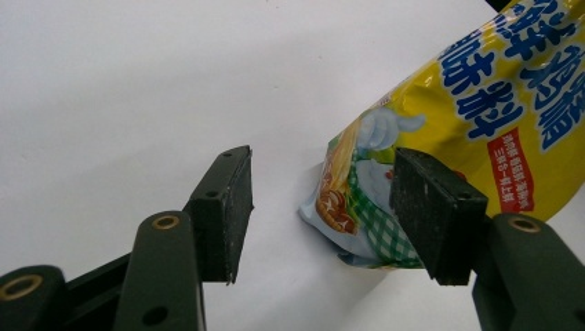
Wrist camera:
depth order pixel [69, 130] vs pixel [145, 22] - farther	pixel [145, 22]
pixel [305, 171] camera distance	22.1 cm
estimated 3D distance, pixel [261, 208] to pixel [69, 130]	12.3 cm
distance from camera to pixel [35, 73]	18.3 cm
